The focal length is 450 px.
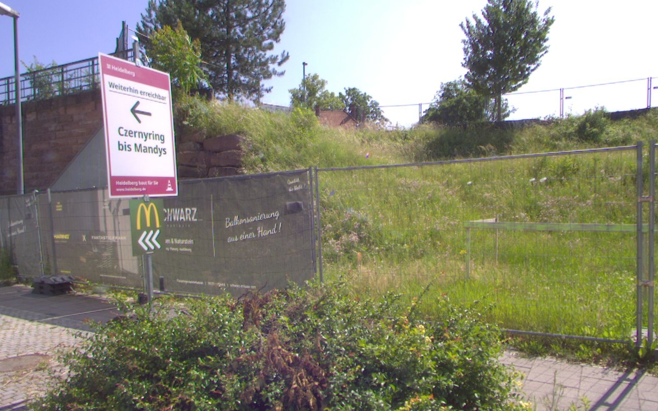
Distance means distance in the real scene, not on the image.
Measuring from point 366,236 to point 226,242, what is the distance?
4.06 m

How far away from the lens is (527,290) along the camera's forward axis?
6300 mm

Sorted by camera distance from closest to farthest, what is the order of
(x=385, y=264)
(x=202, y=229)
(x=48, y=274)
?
1. (x=202, y=229)
2. (x=385, y=264)
3. (x=48, y=274)

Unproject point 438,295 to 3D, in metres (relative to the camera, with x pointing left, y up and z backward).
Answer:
(-1.40, -1.11, -5.65)

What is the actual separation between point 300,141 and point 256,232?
8767mm

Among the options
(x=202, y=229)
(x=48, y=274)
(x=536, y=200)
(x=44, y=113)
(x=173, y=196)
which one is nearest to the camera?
(x=173, y=196)

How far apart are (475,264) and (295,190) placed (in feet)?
11.1

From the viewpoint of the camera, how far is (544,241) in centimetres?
848

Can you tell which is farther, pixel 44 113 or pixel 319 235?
pixel 44 113

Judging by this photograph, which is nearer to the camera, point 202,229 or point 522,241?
point 202,229

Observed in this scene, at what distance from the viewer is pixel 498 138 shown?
21.5 meters

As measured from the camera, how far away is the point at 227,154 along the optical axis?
544 inches

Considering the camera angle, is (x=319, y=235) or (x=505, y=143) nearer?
(x=319, y=235)

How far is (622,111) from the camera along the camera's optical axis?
823 inches

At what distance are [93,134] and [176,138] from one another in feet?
41.0

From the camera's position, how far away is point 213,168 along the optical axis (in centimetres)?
1380

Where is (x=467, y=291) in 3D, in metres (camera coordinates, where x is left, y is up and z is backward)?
(-1.82, -1.10, -5.86)

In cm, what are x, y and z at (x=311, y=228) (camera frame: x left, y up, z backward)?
(23, -29, -578)

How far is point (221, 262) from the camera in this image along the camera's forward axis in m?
6.53

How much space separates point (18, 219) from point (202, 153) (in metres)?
5.62

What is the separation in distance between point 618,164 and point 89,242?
1482 centimetres

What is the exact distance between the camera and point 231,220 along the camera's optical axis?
6383 millimetres

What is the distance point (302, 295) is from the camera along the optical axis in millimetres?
5976
